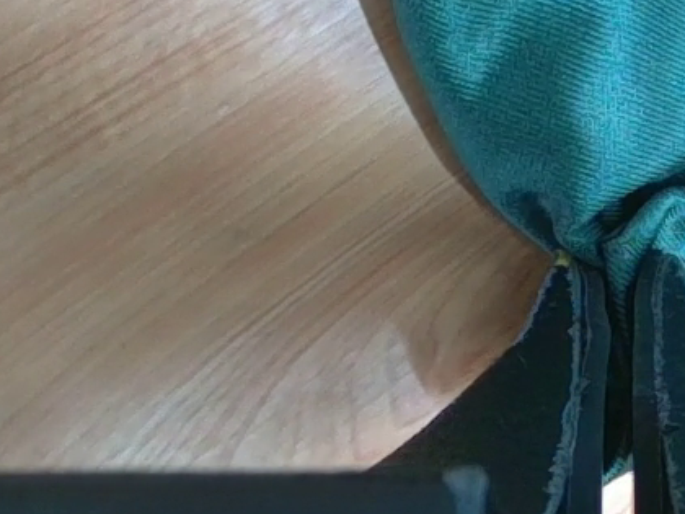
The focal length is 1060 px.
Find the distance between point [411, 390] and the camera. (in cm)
About 14.9 cm from the camera.
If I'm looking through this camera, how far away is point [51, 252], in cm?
Depth: 11.7 cm.
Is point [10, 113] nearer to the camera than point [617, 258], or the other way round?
Point [10, 113] is closer.
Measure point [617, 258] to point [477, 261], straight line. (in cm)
Straight line: 1.9 cm.
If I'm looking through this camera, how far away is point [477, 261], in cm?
The depth is 14.3 cm.
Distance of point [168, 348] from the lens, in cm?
It's about 12.9 cm away.
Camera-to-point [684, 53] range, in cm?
The camera is 13.8 cm from point [684, 53].
